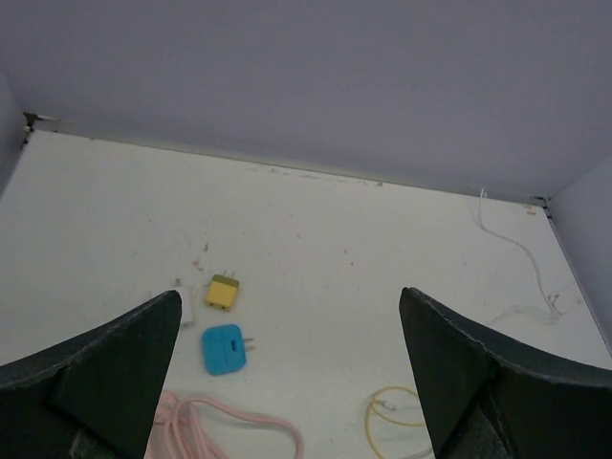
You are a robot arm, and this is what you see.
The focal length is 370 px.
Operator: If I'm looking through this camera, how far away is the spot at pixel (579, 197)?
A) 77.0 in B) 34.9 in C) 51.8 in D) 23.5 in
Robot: B)
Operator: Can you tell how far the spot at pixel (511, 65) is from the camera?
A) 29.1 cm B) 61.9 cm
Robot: B)
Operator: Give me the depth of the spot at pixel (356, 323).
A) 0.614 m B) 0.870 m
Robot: A)
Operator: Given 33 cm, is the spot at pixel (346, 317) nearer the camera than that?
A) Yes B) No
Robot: B)
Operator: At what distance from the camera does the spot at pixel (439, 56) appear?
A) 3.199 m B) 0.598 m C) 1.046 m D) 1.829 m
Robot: B)
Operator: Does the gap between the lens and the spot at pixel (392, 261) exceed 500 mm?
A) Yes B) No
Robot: A)
